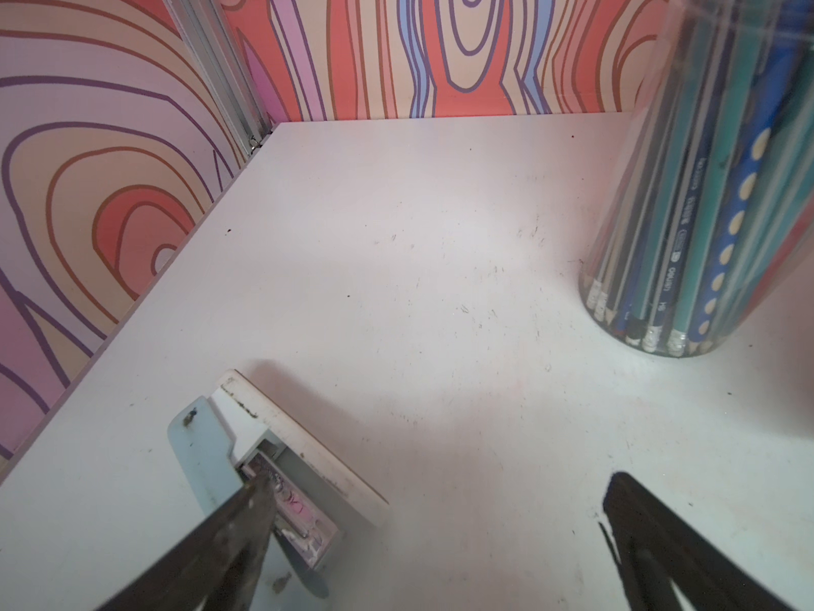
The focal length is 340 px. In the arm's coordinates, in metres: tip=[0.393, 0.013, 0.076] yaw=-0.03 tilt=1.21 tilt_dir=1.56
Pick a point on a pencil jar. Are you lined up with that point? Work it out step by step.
Pencil jar: pixel (717, 211)
Where the gripper would land if it went straight down: (447, 539)
Gap right in the image ≈ 0.106 m
Gap up in the image ≈ 0.081 m
Image right, in the arm's axes = (cos(yaw), sin(yaw)) = (cos(-0.03), sin(-0.03)) = (1.000, -0.030)
Image up, in the arm's axes = (-sin(yaw), cos(yaw)) = (0.030, 1.000)
Move = gap right × image right + gap up × image up = 0.106 × (1.000, -0.030) + 0.081 × (0.030, 1.000) = (0.108, 0.078) m
New position = tip + move = (0.393, 0.013) + (0.108, 0.078) = (0.501, 0.091) m
Distance to move = √(0.108² + 0.078²) = 0.133 m
Lined up (within 0.02 m)? 0.133 ≥ 0.02, so no
